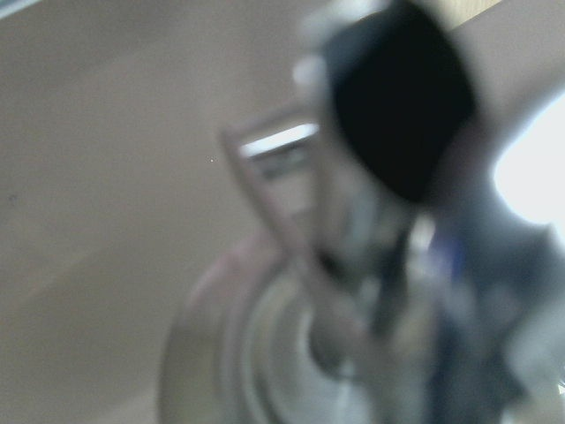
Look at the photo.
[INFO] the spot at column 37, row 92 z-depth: 0.187 m
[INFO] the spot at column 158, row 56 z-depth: 0.207 m
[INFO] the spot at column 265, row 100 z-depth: 0.257 m
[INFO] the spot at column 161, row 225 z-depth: 0.274 m
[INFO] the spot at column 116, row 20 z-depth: 0.187 m
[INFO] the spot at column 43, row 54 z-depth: 0.180 m
